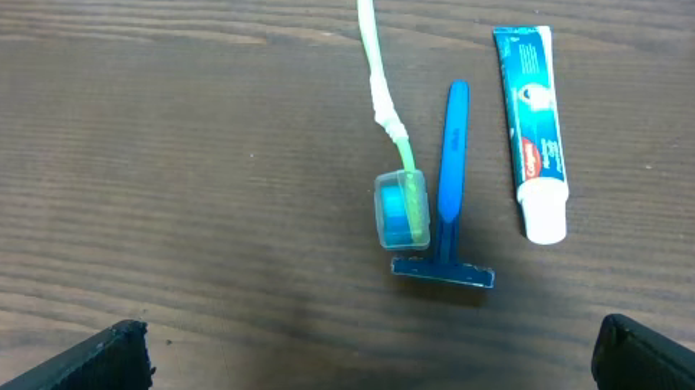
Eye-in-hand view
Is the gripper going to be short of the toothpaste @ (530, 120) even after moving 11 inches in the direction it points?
no

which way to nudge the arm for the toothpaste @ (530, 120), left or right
The toothpaste @ (530, 120)? right.

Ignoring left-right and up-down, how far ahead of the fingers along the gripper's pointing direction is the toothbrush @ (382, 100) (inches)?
7.0 inches from the fingertips.

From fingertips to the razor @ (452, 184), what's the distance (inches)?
Looks like 5.2 inches.

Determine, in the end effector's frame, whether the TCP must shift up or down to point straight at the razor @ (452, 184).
Go down.

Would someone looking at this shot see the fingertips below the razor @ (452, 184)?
Yes.

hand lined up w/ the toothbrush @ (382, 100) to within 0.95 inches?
yes

